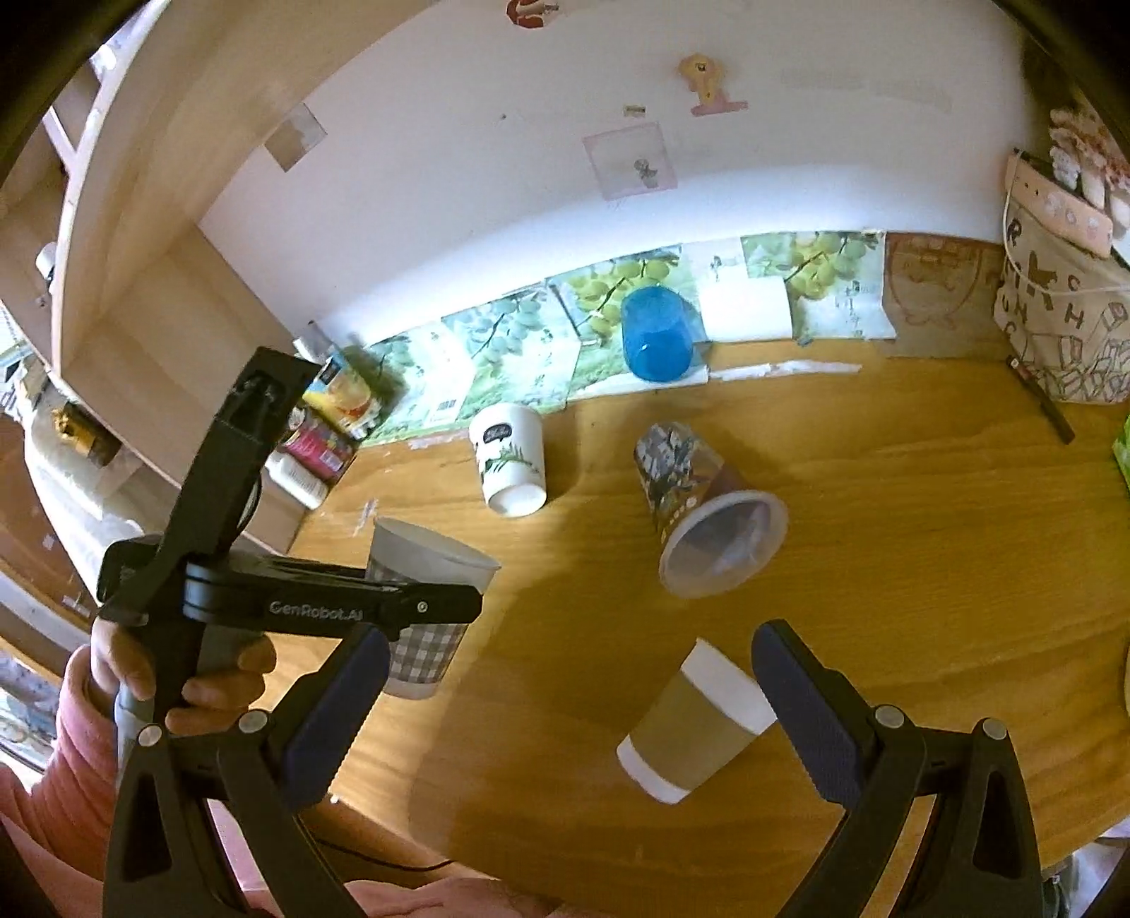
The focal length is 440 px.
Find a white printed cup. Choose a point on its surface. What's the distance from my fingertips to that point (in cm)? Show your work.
Where the fingertips would meet: pixel (575, 617), depth ≈ 12.9 cm
White printed cup: pixel (510, 459), depth ≈ 36.1 cm
Forward = object depth − fingertip depth = 36.1 − 12.9 = 23.2 cm
Right of the fingertips ≈ -5.2 cm
Down from the fingertips ≈ -6.9 cm
Straight-line distance = √(forward² + right² + down²) = √(23.2² + (-5.2)² + (-6.9)²) = 24.8 cm
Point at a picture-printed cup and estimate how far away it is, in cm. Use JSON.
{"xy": [699, 501], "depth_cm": 24.0}
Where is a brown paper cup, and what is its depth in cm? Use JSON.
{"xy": [696, 720], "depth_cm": 19.5}
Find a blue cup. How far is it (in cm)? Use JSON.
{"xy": [657, 335], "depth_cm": 38.2}
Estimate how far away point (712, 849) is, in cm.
19.2
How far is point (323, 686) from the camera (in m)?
0.076
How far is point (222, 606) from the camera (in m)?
0.102
